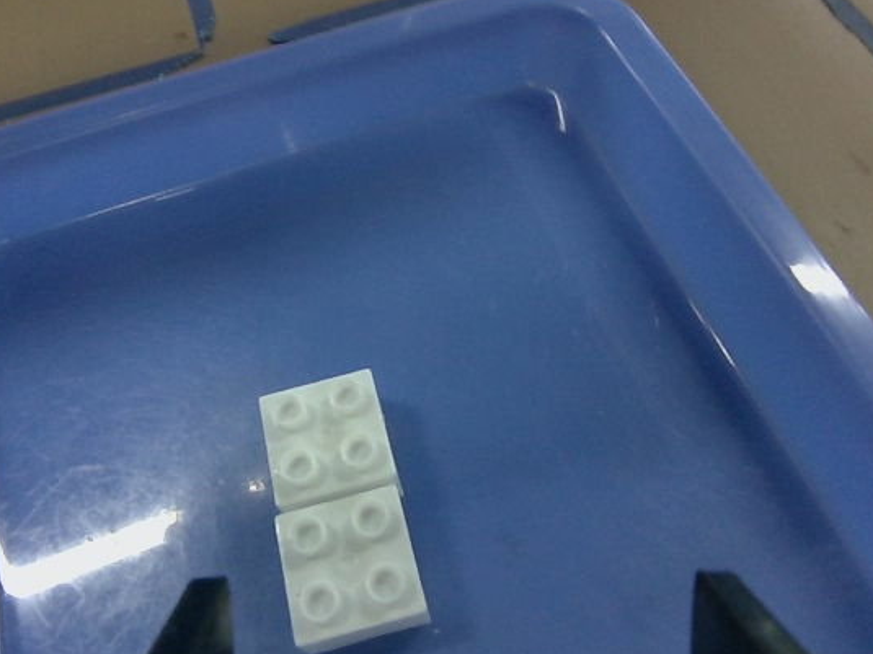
How wide is the white block at (345, 548), for grasping purposes? Use cm.
Answer:
3.2 cm.
Which sits in front relative to the camera, the white block at (345, 548) or the tray?
Answer:
The white block.
